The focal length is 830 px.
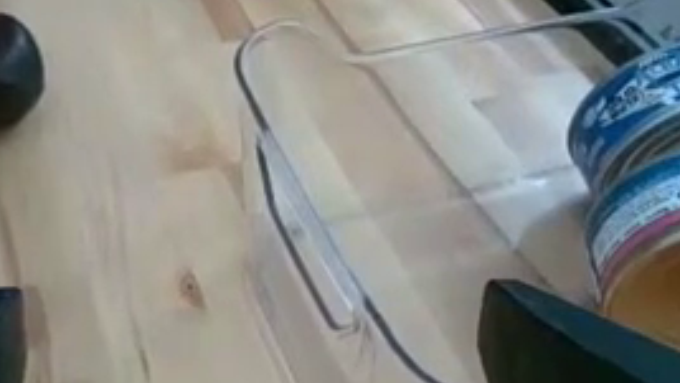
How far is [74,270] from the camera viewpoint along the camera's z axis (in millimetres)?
341

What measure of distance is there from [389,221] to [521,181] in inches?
2.92

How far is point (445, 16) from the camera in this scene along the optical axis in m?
0.52

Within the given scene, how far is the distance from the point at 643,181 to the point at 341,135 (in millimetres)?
153

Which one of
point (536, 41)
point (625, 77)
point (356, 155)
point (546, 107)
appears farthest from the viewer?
point (536, 41)

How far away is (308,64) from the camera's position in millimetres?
466

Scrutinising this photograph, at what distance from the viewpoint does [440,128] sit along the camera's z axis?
1.444 feet

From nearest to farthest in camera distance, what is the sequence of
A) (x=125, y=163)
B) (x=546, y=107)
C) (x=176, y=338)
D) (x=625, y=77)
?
(x=176, y=338) < (x=625, y=77) < (x=125, y=163) < (x=546, y=107)

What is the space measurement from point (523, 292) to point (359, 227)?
0.28m

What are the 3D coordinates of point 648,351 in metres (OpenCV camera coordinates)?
(0.031, 0.016, 0.090)

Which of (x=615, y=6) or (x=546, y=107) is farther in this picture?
(x=615, y=6)

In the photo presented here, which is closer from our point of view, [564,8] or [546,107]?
[546,107]

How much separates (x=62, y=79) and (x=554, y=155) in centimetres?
25.8

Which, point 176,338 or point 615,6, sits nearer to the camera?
point 176,338

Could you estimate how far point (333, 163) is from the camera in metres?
0.41

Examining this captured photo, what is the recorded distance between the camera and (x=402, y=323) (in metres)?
0.35

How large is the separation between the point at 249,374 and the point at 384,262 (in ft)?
0.28

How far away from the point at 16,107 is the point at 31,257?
8.0cm

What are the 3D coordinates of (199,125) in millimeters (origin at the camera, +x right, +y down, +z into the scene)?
(-73, -34, 417)

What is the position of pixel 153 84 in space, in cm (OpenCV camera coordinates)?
(-10.1, -5.8, 43.5)

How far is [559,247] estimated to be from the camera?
392mm

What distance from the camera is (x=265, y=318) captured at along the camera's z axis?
0.34 metres

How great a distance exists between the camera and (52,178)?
0.38m
